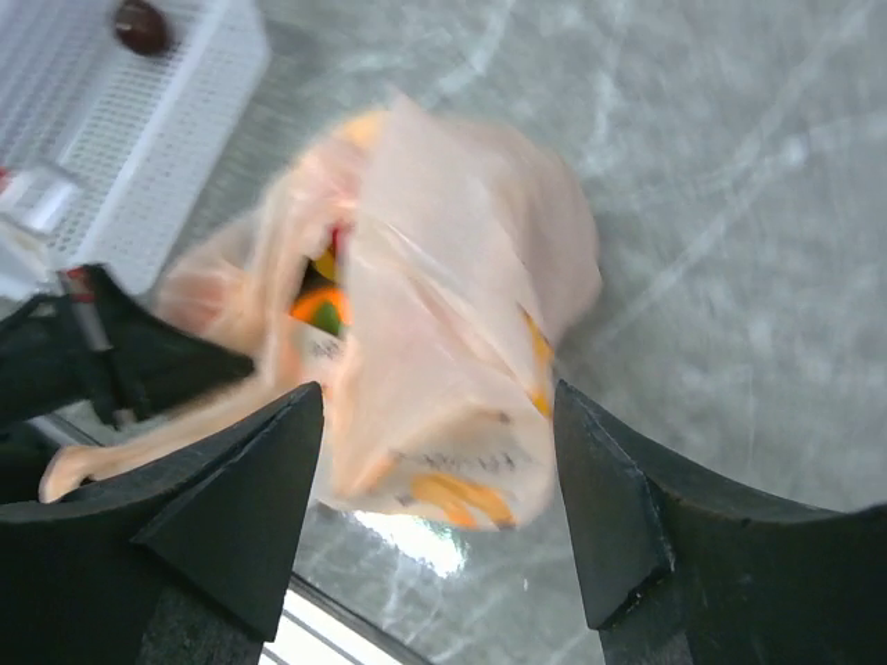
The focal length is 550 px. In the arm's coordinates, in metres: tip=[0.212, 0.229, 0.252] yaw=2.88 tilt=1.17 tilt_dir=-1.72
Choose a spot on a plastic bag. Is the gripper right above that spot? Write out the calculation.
Plastic bag: pixel (466, 269)
Going straight down, the gripper lands at: (492, 425)
Gap right in the picture ≈ -0.010 m
Gap up in the picture ≈ 0.068 m
Picture right, in the arm's axes = (cos(yaw), sin(yaw)) = (cos(2.88), sin(2.88)) = (-0.966, 0.259)
Picture up, in the arm's axes = (-sin(yaw), cos(yaw)) = (-0.259, -0.966)
Move = gap right * picture right + gap up * picture up = -0.010 * (-0.966, 0.259) + 0.068 * (-0.259, -0.966) = (-0.008, -0.068) m
Target = tip + move = (0.212, 0.229) + (-0.008, -0.068) = (0.204, 0.161) m
Distance to move = sqrt((-0.008)^2 + (-0.068)^2) = 0.068 m
Lined up (within 0.02 m)? 0.068 >= 0.02, so no
